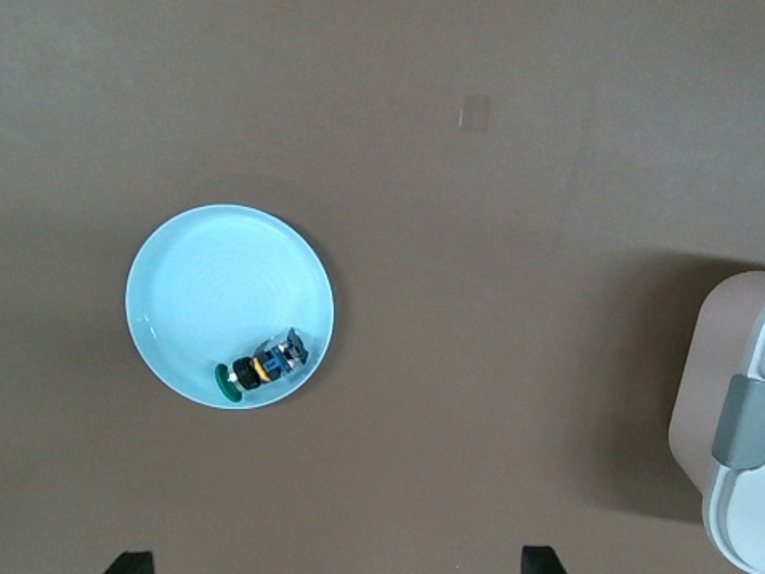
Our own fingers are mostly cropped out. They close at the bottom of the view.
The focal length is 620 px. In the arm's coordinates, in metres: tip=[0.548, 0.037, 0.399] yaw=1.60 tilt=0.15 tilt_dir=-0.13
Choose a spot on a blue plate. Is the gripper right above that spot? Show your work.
Blue plate: at (225, 274)
Spot straight below the gripper: (381, 288)
Offset right in the image ~ -0.140 m
Offset up in the image ~ 0.014 m
Image right, in the arm's axes = (cos(yaw), sin(yaw)) = (cos(1.60), sin(1.60)) = (-0.029, 1.000)
Image up, in the arm's axes = (-sin(yaw), cos(yaw)) = (-1.000, -0.029)
Move = offset right * image right + offset up * image up = -0.140 * (-0.029, 1.000) + 0.014 * (-1.000, -0.029) = (-0.010, -0.140) m
Goal = tip + move = (0.548, 0.037) + (-0.010, -0.140) = (0.538, -0.103) m
Length of the move = sqrt((-0.010)**2 + (-0.140)**2) = 0.140 m
Lined up (within 0.02 m)? 0.140 >= 0.02, so no
